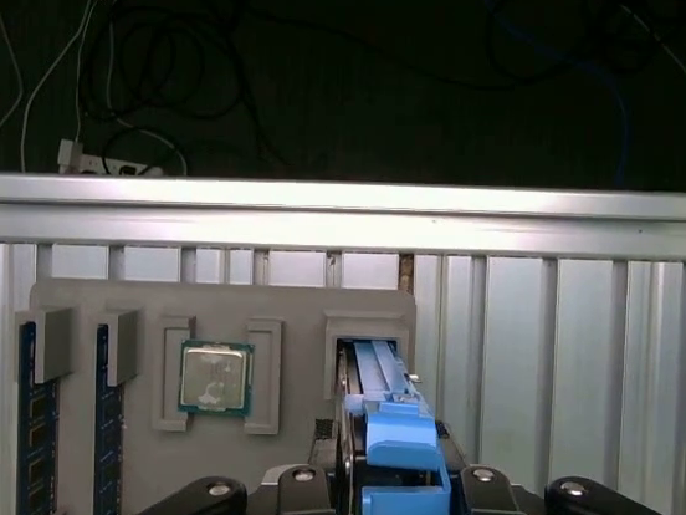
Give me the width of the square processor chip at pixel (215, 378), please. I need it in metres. Approximately 0.036 m.
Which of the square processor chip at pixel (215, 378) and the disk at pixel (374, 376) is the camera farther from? The square processor chip is deeper.
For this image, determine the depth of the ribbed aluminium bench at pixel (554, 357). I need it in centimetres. 27.2 cm from the camera.
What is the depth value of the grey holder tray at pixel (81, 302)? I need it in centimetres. Roughly 25.8 cm from the viewpoint.
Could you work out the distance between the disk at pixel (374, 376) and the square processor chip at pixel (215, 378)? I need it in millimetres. 109 mm
